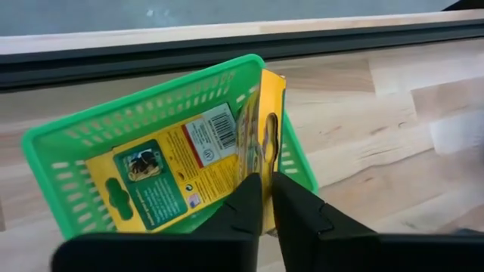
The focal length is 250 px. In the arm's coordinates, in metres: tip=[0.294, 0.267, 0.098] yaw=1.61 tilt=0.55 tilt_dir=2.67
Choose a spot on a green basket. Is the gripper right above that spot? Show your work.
Green basket: at (54, 143)
Spot straight below the gripper: (225, 176)
Offset right in the image ≈ -0.106 m
Offset up in the image ≈ 0.020 m
Image right, in the arm's axes = (cos(yaw), sin(yaw)) = (cos(1.61), sin(1.61)) = (-0.039, 0.999)
Image up, in the arm's axes = (-sin(yaw), cos(yaw)) = (-0.999, -0.039)
Move = offset right * image right + offset up * image up = -0.106 * (-0.039, 0.999) + 0.020 * (-0.999, -0.039) = (-0.016, -0.107) m
New position = tip + move = (0.294, 0.267) + (-0.016, -0.107) = (0.278, 0.160) m
Distance to move = sqrt((-0.016)^2 + (-0.107)^2) = 0.108 m
Lined up (within 0.02 m)? 0.108 >= 0.02, so no
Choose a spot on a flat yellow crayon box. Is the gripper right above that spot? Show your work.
Flat yellow crayon box: at (261, 143)
Spot straight below the gripper: (225, 176)
Offset right in the image ≈ -0.007 m, after correcting for the viewing angle (in raw pixels, the point is right of the landing spot)
Offset up in the image ≈ 0.015 m
Image right, in the arm's axes = (cos(yaw), sin(yaw)) = (cos(1.61), sin(1.61)) = (-0.039, 0.999)
Image up, in the arm's axes = (-sin(yaw), cos(yaw)) = (-0.999, -0.039)
Move = offset right * image right + offset up * image up = -0.007 * (-0.039, 0.999) + 0.015 * (-0.999, -0.039) = (-0.015, -0.008) m
New position = tip + move = (0.294, 0.267) + (-0.015, -0.008) = (0.279, 0.259) m
Distance to move = sqrt((-0.015)^2 + (-0.008)^2) = 0.017 m
Lined up (within 0.02 m)? 0.017 < 0.02, so yes
